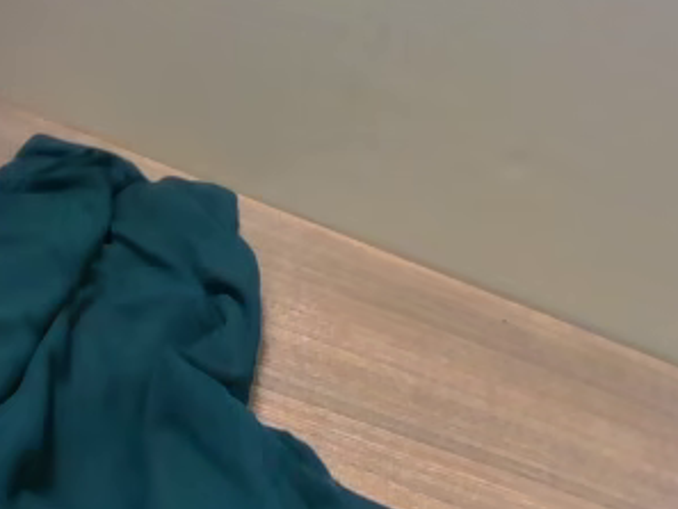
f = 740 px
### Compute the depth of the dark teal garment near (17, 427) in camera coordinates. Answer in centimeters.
about 28.5 centimeters

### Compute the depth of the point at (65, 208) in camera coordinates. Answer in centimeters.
about 45.7 centimeters

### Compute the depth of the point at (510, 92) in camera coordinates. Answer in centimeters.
about 56.1 centimeters

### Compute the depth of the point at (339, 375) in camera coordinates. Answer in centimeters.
about 43.9 centimeters

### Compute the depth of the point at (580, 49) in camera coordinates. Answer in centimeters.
about 54.1 centimeters

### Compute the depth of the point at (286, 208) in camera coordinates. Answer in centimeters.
about 63.3 centimeters

